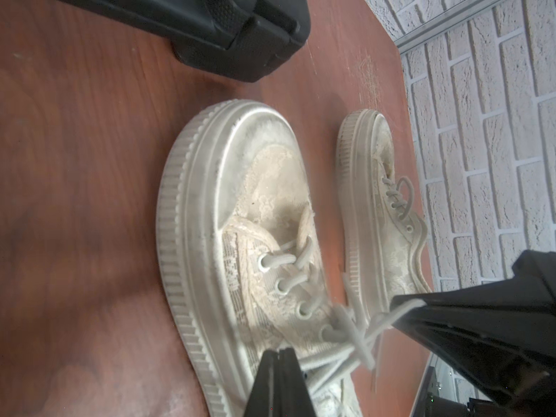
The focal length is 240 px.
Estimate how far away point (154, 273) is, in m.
0.129
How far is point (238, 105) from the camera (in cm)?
12.8
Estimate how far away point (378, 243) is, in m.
0.255
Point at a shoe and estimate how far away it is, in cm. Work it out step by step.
Location: (386, 232)
Edges: (342, 217), (411, 210)
Apparent size = √((411 - 342)² + (217 - 210)²) = 69 px
Actual size ≈ 7.6 cm
Depth = focal length × actual size / apparent size = 240 × 7.6 / 69 = 26.4 cm
